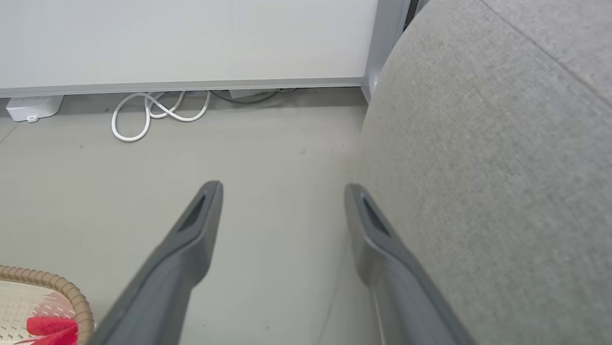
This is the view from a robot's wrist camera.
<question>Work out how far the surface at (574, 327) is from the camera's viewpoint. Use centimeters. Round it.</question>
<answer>~10 cm</answer>
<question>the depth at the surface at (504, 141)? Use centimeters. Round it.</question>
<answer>~14 cm</answer>
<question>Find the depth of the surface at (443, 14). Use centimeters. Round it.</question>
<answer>~22 cm</answer>
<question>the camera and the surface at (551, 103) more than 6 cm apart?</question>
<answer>Yes</answer>
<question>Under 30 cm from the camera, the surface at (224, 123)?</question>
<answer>No</answer>
